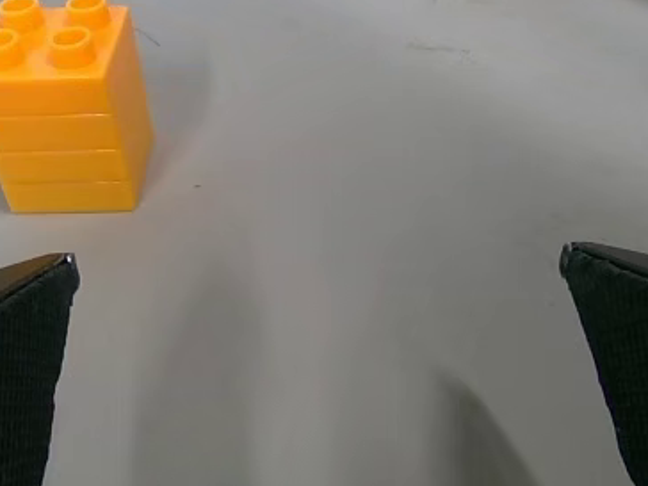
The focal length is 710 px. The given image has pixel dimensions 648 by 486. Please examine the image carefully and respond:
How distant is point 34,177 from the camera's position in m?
0.154

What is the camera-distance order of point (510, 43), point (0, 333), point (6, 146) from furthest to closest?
point (510, 43) > point (6, 146) > point (0, 333)

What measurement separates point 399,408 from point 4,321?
7.5cm

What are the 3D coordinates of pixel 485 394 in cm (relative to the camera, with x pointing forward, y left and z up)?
(12.8, -2.8, -2.7)

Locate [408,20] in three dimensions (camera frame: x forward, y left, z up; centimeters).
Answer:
(23.3, -2.7, 7.3)

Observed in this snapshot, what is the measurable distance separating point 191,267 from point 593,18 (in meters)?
0.160

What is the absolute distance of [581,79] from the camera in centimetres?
20.6

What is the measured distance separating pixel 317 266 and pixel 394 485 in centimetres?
5.2

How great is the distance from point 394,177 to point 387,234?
0.070ft

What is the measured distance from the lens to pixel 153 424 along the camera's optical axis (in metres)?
0.124

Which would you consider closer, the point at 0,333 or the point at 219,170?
the point at 0,333

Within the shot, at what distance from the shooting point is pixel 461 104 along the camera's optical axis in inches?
7.77

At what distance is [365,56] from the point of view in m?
0.218

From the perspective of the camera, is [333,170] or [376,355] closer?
[376,355]

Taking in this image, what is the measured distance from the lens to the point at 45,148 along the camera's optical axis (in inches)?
5.89

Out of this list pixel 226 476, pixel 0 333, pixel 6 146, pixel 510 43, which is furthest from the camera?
pixel 510 43

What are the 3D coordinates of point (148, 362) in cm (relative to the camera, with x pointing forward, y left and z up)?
(13.4, 3.4, -2.3)

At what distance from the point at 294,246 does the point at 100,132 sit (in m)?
0.049

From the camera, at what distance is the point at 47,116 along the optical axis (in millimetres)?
145

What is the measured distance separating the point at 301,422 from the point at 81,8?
4.12 inches

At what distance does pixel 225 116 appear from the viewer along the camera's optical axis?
0.195 metres

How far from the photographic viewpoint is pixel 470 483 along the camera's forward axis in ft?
0.382

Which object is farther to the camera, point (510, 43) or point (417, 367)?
point (510, 43)
